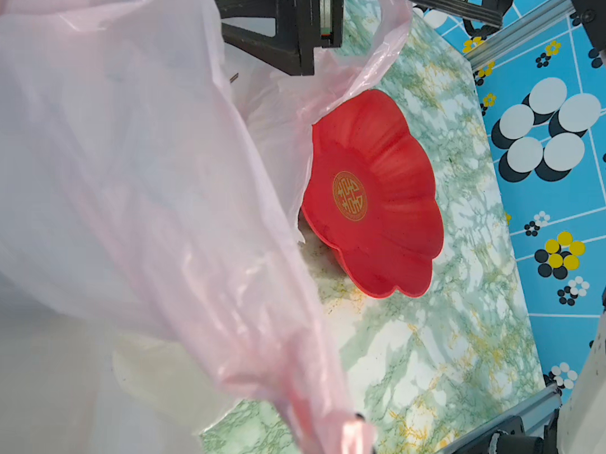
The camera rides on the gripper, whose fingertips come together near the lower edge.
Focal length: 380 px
Prompt: How far are you from the empty red flower-shaped dish seen at (375, 198)? Measure from the fingertips. [cm] A rough figure will do.
Response: Distance is 41 cm.

